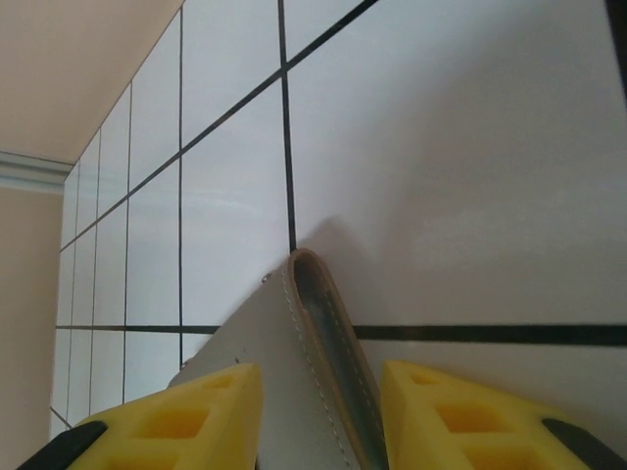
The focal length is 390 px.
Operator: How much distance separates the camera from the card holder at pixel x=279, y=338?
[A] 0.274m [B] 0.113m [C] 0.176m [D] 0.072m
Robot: B
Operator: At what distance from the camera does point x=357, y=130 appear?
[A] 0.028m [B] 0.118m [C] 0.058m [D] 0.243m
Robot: B
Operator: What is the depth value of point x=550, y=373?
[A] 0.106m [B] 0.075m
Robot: B
